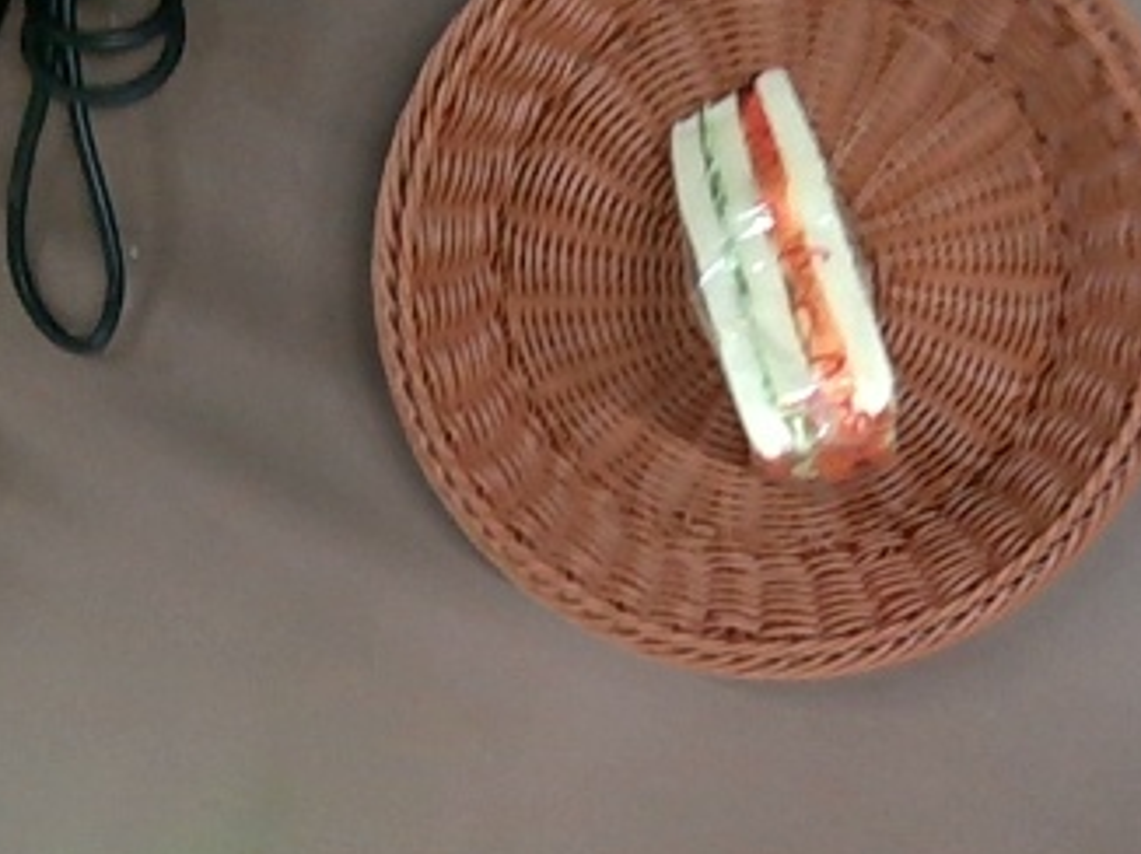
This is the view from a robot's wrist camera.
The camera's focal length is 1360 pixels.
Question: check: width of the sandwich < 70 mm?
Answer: yes

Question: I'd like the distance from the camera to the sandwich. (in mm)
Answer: The distance from the camera to the sandwich comes out to 443 mm.

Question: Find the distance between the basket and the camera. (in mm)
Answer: The camera sees the basket at a depth of 538 mm.

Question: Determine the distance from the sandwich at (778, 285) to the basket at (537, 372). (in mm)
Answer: The real-world distance between the sandwich and the basket is approximately 129 mm.

